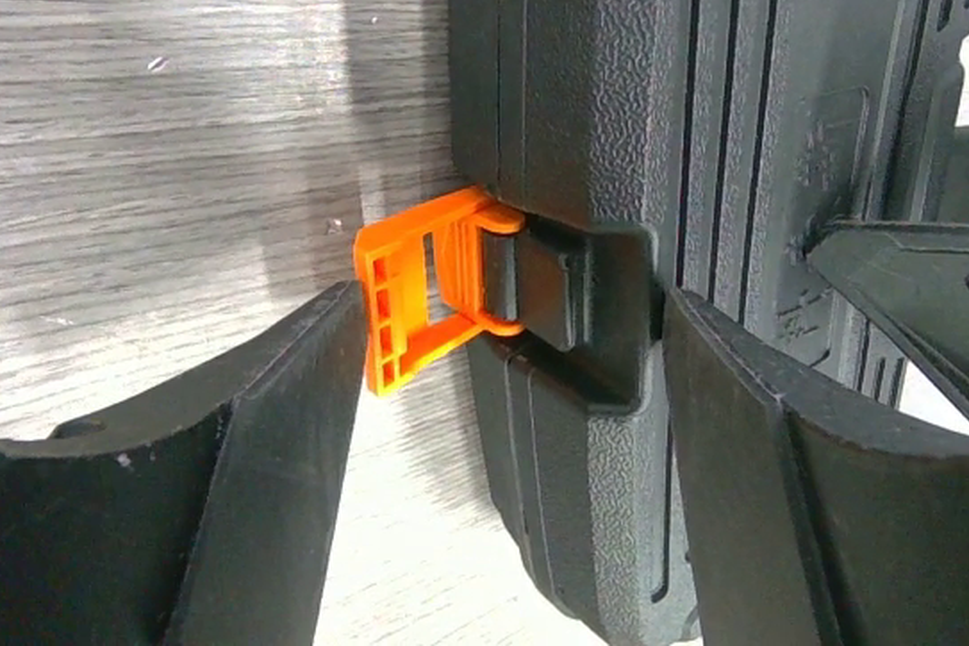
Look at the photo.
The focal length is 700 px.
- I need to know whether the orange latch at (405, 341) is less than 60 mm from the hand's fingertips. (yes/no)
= yes
